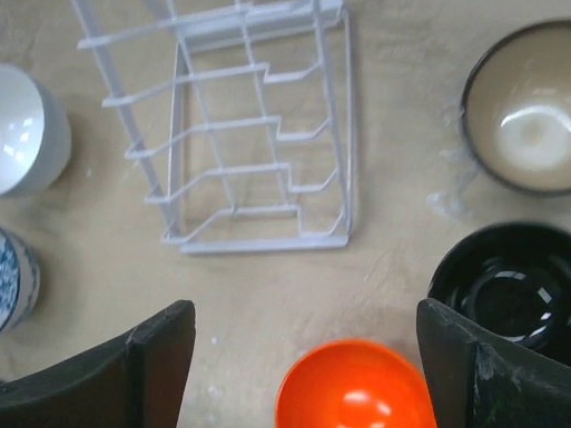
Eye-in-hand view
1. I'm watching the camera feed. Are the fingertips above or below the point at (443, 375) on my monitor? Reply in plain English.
In the photo, the fingertips are above the point at (443, 375).
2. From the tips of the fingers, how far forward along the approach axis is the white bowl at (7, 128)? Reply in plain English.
Close to 28.2 cm.
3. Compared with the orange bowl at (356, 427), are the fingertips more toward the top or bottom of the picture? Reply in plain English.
The fingertips are closer to the top edge than the orange bowl at (356, 427).
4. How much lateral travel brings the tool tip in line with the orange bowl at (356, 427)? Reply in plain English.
My estimate is 3.8 cm to the right.
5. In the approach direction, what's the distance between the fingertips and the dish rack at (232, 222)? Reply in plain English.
Approx. 18.8 cm.
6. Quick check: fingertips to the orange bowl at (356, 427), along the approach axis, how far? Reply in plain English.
Looks like 2.7 cm.
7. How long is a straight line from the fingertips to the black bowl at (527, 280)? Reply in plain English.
Distance is 21.6 cm.
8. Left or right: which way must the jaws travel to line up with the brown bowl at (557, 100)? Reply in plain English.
Right, judging by the image.
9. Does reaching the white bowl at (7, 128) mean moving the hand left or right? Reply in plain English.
It's left for the white bowl at (7, 128).
